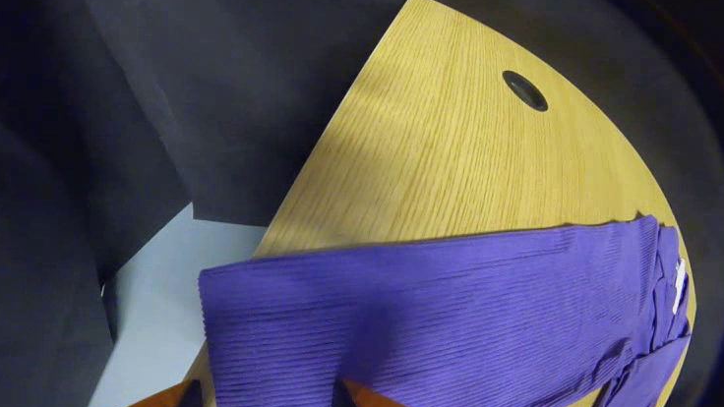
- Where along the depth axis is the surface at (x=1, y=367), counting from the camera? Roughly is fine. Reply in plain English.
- The camera depth at the surface at (x=1, y=367) is 16 centimeters.
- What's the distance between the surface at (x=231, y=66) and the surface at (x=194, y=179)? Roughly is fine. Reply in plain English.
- The real-world distance between the surface at (x=231, y=66) and the surface at (x=194, y=179) is approximately 33 centimeters.
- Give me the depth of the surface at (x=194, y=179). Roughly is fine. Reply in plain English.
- In camera coordinates, the surface at (x=194, y=179) has a depth of 63 centimeters.
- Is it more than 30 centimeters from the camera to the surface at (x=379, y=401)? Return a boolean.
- False
